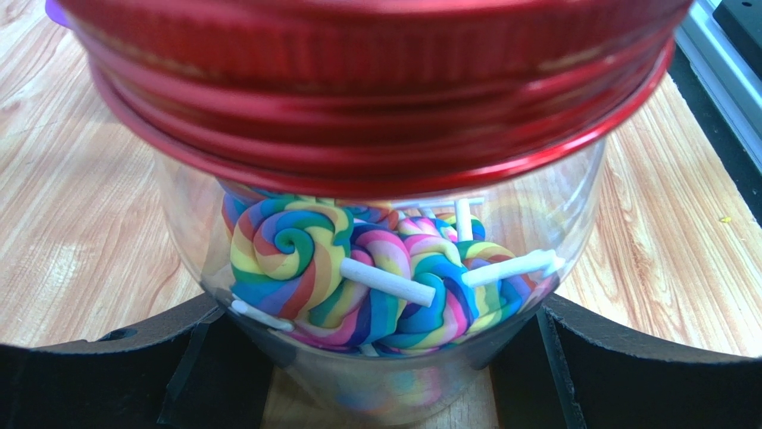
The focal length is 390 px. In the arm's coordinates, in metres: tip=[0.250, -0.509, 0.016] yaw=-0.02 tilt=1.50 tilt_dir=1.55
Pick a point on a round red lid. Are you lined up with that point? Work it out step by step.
Round red lid: pixel (358, 107)
Going straight down, the gripper lands at: (385, 273)
Offset right in the picture ~ 0.000 m
Offset up in the picture ~ -0.032 m (measured parallel to the ground, though from here the point appears above the landing spot)
Picture right, in the arm's axes = (cos(yaw), sin(yaw)) = (cos(-0.02), sin(-0.02)) = (1.000, -0.020)
Picture up, in the arm's axes = (-sin(yaw), cos(yaw)) = (0.020, 1.000)
Move = offset right * picture right + offset up * picture up = 0.000 * (1.000, -0.020) + (-0.032) * (0.020, 1.000) = (-0.001, -0.032) m
Goal = tip + move = (0.250, -0.509) + (-0.001, -0.032) = (0.249, -0.541) m
Length of the move = sqrt((-0.001)**2 + (-0.032)**2) = 0.032 m
Lined up (within 0.02 m)? 0.032 >= 0.02, so no
